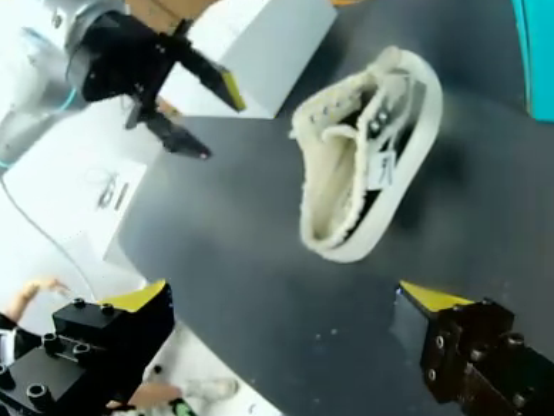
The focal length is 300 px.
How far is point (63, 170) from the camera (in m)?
1.236
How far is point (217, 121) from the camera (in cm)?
63.6
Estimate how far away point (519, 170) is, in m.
0.226
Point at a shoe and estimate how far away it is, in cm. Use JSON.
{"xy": [365, 133], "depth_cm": 24.9}
